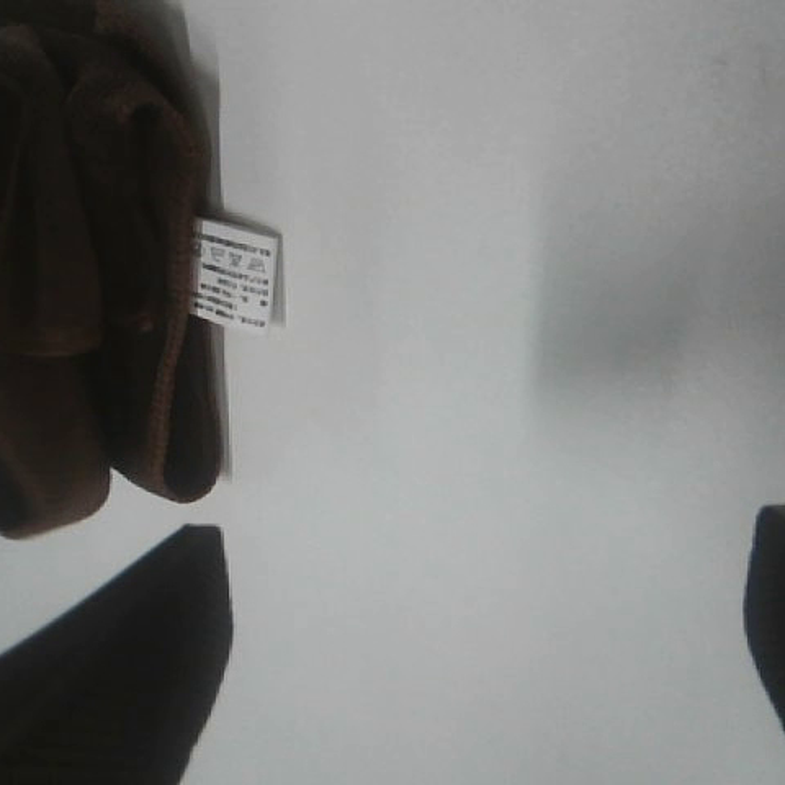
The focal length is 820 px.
(1) What lateral offset separates the tag from the gripper's fingertips?
A: right 2.3 in
B: left 2.3 in
Solution: B
(2) How far forward must the end effector still travel before its fingertips draw even with the tag?
A: 0.6 in
B: 3.8 in
C: 1.1 in
D: 2.0 in
Solution: B
(3) In the wrist camera's image, what's the vertical gap between the tag and the gripper's pointing direction?
A: down 0.8 in
B: up 0.8 in
Solution: B
